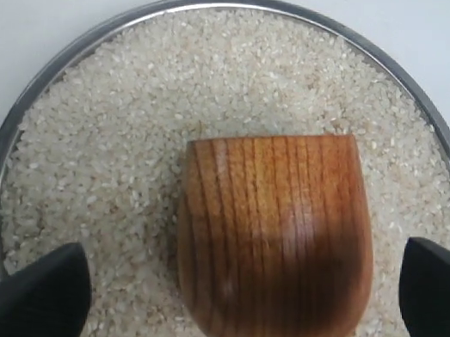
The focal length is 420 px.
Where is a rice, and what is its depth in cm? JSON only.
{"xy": [136, 118], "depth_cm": 19.5}
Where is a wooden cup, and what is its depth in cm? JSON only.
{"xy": [274, 238], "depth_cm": 12.9}
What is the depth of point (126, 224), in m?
0.18
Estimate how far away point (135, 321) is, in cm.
17.5
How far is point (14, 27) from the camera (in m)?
0.25
